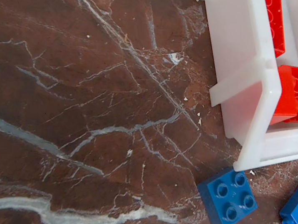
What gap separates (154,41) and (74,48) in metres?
0.06

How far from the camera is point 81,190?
196 mm

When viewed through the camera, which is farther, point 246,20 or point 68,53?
point 68,53

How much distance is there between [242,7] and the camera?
0.590 feet

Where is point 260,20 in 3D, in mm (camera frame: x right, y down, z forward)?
(68, -52, 161)

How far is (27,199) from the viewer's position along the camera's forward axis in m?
0.19

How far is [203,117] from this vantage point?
0.23 metres

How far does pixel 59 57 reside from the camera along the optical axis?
8.28 inches

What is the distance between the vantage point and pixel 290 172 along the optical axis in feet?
0.77

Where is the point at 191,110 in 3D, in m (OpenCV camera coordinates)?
(0.036, -0.001, 0.224)

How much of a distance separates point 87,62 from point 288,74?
0.14 meters

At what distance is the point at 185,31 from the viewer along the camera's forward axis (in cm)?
23.8

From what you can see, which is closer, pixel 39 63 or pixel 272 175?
pixel 39 63

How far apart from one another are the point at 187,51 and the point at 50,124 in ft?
0.37

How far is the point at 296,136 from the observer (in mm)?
191

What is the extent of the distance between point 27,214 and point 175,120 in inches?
4.20

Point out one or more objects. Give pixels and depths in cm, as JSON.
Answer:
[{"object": "studs-up blue brick", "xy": [227, 199], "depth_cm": 19.6}]

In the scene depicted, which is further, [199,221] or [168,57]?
[168,57]
